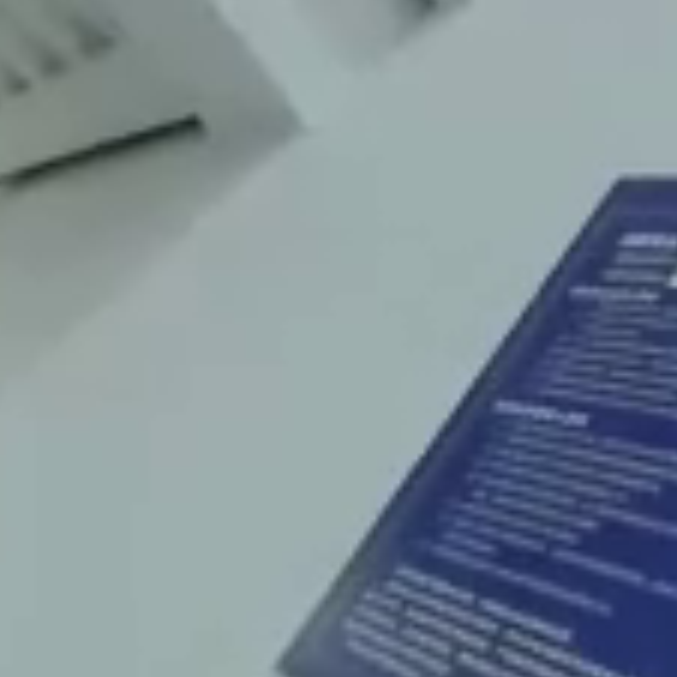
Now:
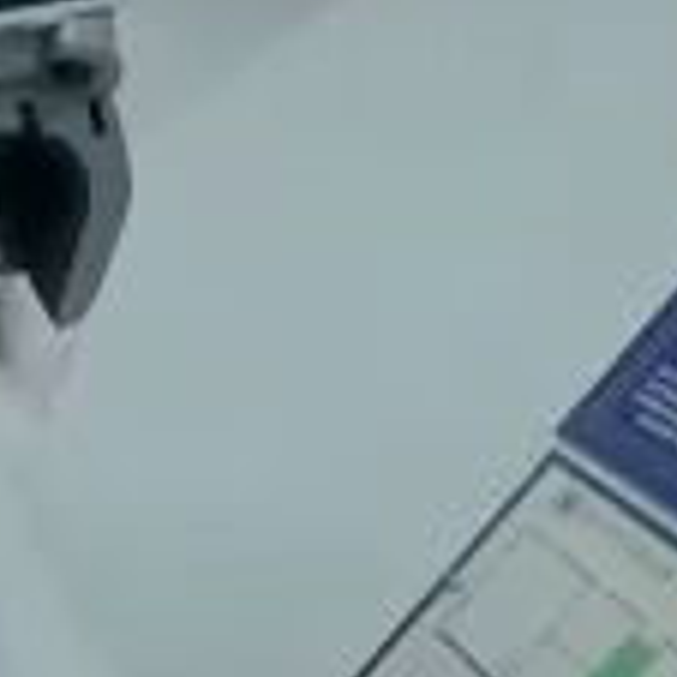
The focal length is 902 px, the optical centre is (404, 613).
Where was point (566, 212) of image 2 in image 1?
[291, 458]
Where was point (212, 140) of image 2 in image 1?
[11, 427]
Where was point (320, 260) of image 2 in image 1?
[88, 531]
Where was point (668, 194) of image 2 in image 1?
[376, 427]
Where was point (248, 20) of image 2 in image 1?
[51, 312]
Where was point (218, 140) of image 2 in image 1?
[15, 426]
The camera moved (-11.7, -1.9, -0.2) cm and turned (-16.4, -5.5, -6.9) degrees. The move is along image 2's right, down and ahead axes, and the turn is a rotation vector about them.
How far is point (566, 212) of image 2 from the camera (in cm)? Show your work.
In image 1: (291, 458)
Lens distortion: too large to triangulate
Estimated depth: about 63.8 cm
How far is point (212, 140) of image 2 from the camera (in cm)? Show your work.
In image 1: (11, 427)
Lens distortion: too large to triangulate
Estimated depth: about 101.9 cm
